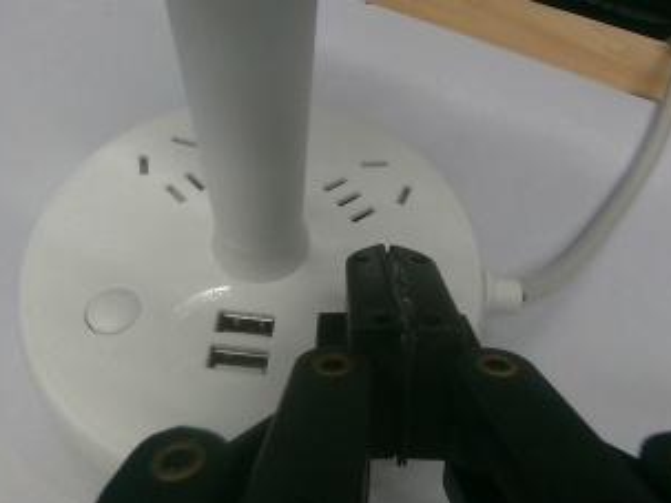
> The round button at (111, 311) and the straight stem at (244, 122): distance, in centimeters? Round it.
6cm
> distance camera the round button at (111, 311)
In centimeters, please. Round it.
11cm
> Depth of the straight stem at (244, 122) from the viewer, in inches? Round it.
3in
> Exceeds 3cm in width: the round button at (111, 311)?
no
